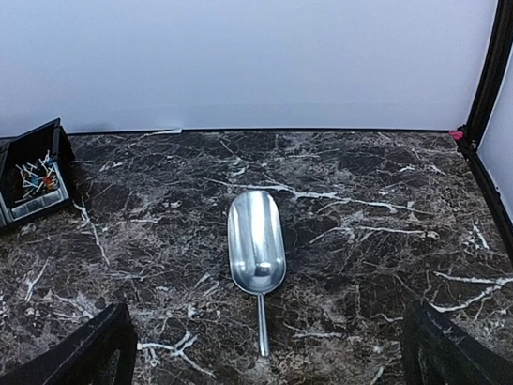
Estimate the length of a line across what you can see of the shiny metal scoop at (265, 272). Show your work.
Real size: about 5.4 cm
Edges: (231, 275), (285, 271)
Size in the image = sqrt((285 - 231)^2 + (275 - 271)^2) = 54 px
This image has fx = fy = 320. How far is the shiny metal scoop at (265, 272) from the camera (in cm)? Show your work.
Depth = focal length * real size / size in the image = 320 * 5.4 / 54 = 32.0 cm
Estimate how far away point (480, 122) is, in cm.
50.8
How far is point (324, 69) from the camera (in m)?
0.51
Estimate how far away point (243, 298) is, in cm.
32.5
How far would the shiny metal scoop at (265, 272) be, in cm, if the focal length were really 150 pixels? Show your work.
Depth = focal length * real size / size in the image = 150 * 5.4 / 54 = 15.0 cm
